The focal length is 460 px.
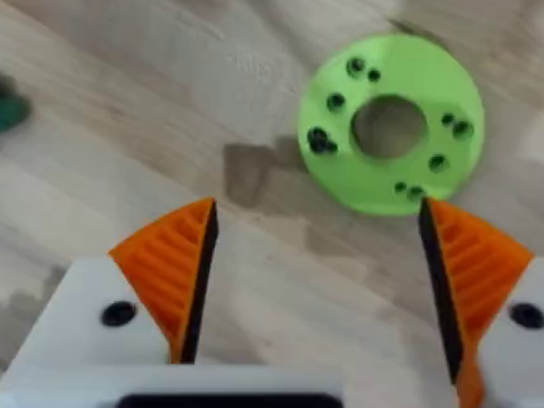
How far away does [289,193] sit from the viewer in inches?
10.41

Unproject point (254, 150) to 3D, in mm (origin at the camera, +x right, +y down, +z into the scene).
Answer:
(-10, -30, 258)

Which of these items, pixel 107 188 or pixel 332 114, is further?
pixel 107 188

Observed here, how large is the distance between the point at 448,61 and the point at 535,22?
0.047m

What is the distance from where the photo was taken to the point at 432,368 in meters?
0.295

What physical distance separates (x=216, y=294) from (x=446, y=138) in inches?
6.93

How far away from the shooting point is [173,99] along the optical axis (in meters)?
0.256

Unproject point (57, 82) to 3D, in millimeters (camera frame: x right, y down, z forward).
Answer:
(-120, -68, 268)

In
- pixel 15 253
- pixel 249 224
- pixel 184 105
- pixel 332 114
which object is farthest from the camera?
pixel 15 253

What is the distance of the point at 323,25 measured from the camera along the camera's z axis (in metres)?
0.223

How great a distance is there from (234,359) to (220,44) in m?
0.209

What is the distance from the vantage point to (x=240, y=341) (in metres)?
0.319

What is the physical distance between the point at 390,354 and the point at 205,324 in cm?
12.5

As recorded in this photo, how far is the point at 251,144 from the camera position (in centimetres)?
25.7

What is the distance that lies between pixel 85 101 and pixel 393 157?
0.574ft

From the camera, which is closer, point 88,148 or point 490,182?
point 490,182

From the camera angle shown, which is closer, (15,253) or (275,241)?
(275,241)

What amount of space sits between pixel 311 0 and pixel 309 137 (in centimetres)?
6.6

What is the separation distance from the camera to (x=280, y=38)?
0.756 ft

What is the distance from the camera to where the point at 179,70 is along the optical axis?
24.9cm

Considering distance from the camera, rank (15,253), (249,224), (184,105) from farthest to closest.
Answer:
(15,253), (249,224), (184,105)

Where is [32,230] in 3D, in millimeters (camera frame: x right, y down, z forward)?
(-156, 17, 317)

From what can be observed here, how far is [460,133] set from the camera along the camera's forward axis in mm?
215
